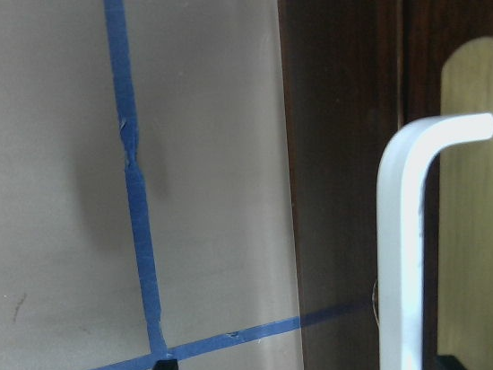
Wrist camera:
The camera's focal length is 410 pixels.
Query: If someone blew on the brass plate @ (482,225) from the side facing away from the middle of the photo, which way would it drift in the image, left or right?
Result: Left
Query: To centre the white handle @ (403,270), which direction would be productive to pan, right or left?
Result: Right
